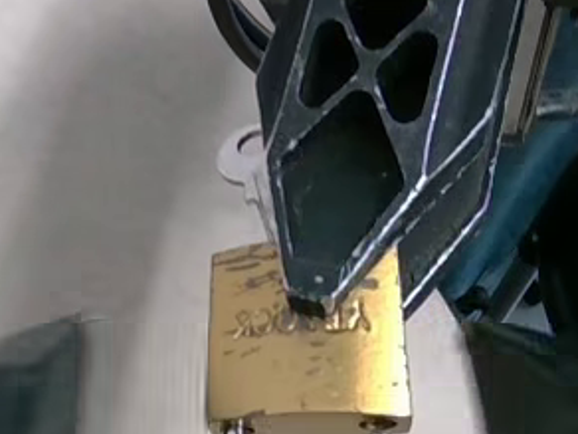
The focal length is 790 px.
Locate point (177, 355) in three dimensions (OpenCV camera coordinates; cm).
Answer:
(-2.9, 3.6, 19.9)

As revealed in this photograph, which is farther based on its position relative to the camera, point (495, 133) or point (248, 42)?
point (248, 42)

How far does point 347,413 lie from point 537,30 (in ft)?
0.270

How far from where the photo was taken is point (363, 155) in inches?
3.53

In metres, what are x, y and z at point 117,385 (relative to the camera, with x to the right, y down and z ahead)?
(-0.041, 0.041, 0.184)

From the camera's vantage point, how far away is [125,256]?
0.706ft

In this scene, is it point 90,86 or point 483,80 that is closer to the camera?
point 483,80

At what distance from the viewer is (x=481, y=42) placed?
93 millimetres

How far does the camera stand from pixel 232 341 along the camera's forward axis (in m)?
0.092

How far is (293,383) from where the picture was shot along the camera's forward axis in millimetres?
87

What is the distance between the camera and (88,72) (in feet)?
0.865

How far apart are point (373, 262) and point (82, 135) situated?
0.561 feet

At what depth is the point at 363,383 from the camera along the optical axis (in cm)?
8.6

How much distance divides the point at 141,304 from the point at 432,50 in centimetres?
13.3

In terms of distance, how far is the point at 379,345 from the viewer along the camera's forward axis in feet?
0.287

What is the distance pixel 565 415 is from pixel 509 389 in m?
0.015

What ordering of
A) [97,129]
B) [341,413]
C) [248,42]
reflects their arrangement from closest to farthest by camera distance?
[341,413]
[248,42]
[97,129]

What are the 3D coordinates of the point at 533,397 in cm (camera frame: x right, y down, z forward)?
(2.7, 2.0, 9.0)

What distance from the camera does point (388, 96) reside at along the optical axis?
9.1 cm

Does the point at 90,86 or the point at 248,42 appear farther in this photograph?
the point at 90,86

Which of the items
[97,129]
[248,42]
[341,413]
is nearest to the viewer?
[341,413]

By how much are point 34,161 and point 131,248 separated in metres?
0.039
